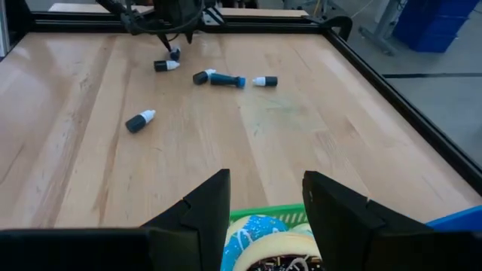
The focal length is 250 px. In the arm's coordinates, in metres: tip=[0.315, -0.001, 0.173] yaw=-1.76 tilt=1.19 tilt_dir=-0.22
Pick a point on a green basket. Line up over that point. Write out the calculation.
Green basket: at (290, 214)
Going straight down, the gripper lands at: (250, 254)
Gap right in the image ≈ 0.044 m
Gap up in the image ≈ 0.056 m
Image right, in the arm's axes = (cos(yaw), sin(yaw)) = (cos(-1.76), sin(-1.76)) = (-0.188, -0.982)
Image up, in the arm's axes = (-sin(yaw), cos(yaw)) = (0.982, -0.188)
Move = gap right · image right + gap up · image up = 0.044 · (-0.188, -0.982) + 0.056 · (0.982, -0.188) = (0.047, -0.054) m
Target = tip + move = (0.315, -0.001) + (0.047, -0.054) = (0.362, -0.055) m
Distance to move = √(0.047² + (-0.054)²) = 0.072 m
Lined up to begin with (within 0.02 m)? 0.072 ≥ 0.02, so no
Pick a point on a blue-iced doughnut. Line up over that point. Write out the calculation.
Blue-iced doughnut: at (253, 226)
Going straight down, the gripper lands at: (250, 254)
Gap right in the image ≈ 0.005 m
Gap up in the image ≈ 0.033 m
Image right, in the arm's axes = (cos(yaw), sin(yaw)) = (cos(-1.76), sin(-1.76)) = (-0.188, -0.982)
Image up, in the arm's axes = (-sin(yaw), cos(yaw)) = (0.982, -0.188)
Move = gap right · image right + gap up · image up = 0.005 · (-0.188, -0.982) + 0.033 · (0.982, -0.188) = (0.031, -0.011) m
Target = tip + move = (0.315, -0.001) + (0.031, -0.011) = (0.346, -0.012) m
Distance to move = √(0.031² + (-0.011)²) = 0.033 m
Lined up to begin with (within 0.02 m)? 0.033 ≥ 0.02, so no
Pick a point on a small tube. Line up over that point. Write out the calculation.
Small tube: at (136, 123)
Going straight down, the gripper lands at: (250, 254)
Gap right in the image ≈ -0.155 m
Gap up in the image ≈ 0.205 m
Image right, in the arm's axes = (cos(yaw), sin(yaw)) = (cos(-1.76), sin(-1.76)) = (-0.188, -0.982)
Image up, in the arm's axes = (-sin(yaw), cos(yaw)) = (0.982, -0.188)
Move = gap right · image right + gap up · image up = -0.155 · (-0.188, -0.982) + 0.205 · (0.982, -0.188) = (0.230, 0.114) m
Target = tip + move = (0.315, -0.001) + (0.230, 0.114) = (0.545, 0.113) m
Distance to move = √(0.230² + 0.114²) = 0.257 m
Lined up to begin with (within 0.02 m)? 0.257 ≥ 0.02, so no
